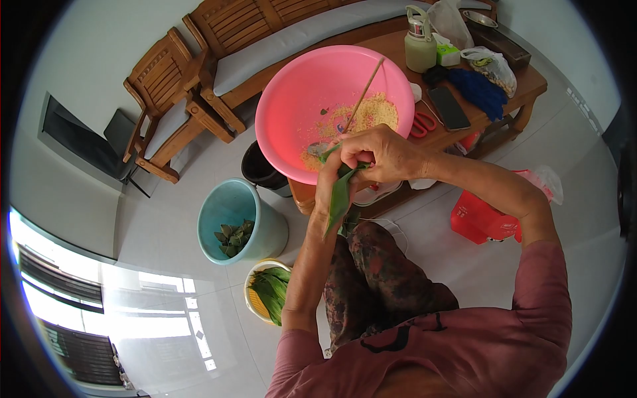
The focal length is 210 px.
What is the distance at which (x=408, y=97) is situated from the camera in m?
0.357

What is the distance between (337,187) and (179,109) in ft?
4.855

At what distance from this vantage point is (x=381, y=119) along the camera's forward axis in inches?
17.84

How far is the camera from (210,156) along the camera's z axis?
142.4 centimetres

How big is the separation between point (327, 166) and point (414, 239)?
0.660m

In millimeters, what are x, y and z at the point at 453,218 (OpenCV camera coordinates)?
(510, 103, 675)

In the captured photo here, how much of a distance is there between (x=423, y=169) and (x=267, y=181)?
0.671 metres

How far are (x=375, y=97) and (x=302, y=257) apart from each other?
0.421m

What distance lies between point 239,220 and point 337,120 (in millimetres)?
704

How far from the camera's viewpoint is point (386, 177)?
251mm

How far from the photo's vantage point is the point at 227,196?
2.855 feet

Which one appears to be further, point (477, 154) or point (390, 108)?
point (477, 154)

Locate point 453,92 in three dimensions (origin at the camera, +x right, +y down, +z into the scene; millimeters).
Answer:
(389, -294, 459)

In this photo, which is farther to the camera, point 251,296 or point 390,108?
point 251,296

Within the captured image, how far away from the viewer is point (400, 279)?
1.298 ft

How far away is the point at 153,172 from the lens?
47.55 inches

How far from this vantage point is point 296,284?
31.0cm

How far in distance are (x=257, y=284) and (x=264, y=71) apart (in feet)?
3.747

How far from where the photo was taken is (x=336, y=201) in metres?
0.282

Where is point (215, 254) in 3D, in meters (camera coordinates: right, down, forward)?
(-0.433, 0.253, 0.721)
